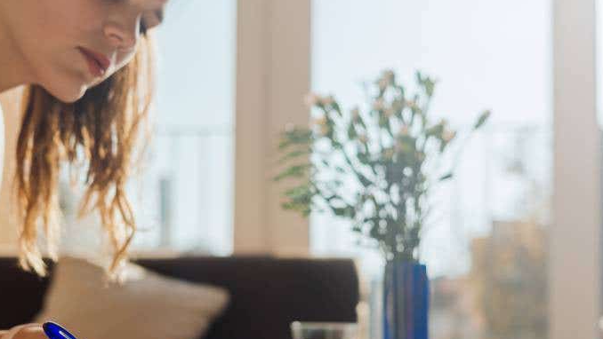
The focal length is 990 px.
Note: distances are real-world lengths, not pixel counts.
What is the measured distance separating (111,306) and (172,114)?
1.76m

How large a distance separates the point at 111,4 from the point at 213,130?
152 inches

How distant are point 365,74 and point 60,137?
2.33 m

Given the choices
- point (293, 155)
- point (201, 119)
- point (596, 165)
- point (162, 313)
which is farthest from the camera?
point (201, 119)

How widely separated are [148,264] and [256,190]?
845mm

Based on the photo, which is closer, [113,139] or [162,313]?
[113,139]

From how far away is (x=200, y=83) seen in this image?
13.2 ft

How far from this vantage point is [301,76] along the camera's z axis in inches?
140

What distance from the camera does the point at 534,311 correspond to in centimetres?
492

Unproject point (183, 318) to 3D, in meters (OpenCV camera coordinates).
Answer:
(-0.31, 0.39, 2.58)

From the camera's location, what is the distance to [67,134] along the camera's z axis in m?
1.60

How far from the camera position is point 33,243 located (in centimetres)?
158

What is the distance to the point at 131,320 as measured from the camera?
2550 millimetres

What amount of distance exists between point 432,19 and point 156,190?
1.72m

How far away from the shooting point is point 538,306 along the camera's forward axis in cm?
493

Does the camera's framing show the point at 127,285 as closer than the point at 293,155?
No

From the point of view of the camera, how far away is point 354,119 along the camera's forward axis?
55.1 inches

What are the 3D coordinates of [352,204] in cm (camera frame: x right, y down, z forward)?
(7, 5, 140)

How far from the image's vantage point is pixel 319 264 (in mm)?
2732

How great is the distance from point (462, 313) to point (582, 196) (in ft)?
5.24

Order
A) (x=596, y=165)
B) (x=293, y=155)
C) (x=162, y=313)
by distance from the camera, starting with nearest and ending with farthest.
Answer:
1. (x=293, y=155)
2. (x=162, y=313)
3. (x=596, y=165)

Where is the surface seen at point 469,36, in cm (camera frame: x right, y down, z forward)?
(66, -52, 391)
